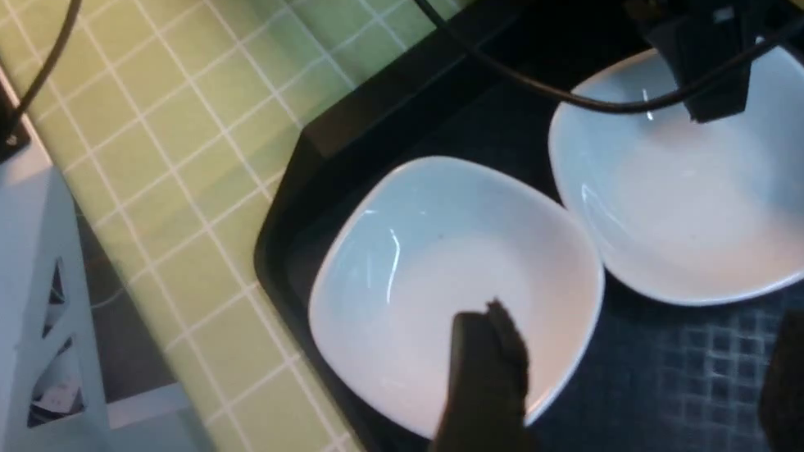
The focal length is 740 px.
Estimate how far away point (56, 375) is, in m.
0.562
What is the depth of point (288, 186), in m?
0.409
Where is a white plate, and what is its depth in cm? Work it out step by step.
Position in the image: (456, 239)
Opposite edges: (385, 415), (528, 186)
Size in pixels = √((528 − 385)² + (415 − 186)²) = 270 px
Real size ≈ 12.8 cm
Distance = focal length × real size ÷ size in pixels = 740 × 12.8 ÷ 270 = 35.1 cm
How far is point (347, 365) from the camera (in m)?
0.357
